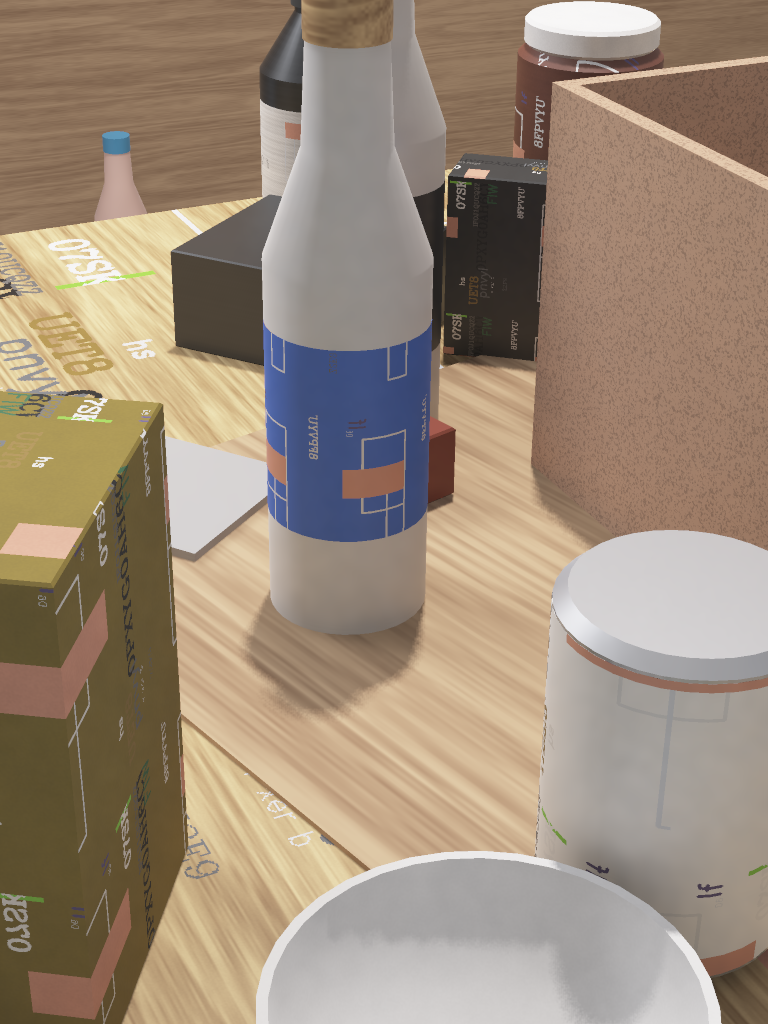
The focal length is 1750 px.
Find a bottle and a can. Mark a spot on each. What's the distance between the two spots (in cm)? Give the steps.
Bottle: at (347, 344), depth ~ 59.5 cm
Can: at (664, 732), depth ~ 45.1 cm
Difference in the image plane ~ 14.2 cm
Depth difference = 59.5 - 45.1 = 14.4 cm
Straight-line distance = sqrt(difference in the image plane**2 + depth difference**2) = sqrt(14.2**2 + 14.4**2) = 20.2 cm
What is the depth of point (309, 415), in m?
0.612
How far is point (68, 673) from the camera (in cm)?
40.8
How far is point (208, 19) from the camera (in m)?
3.149
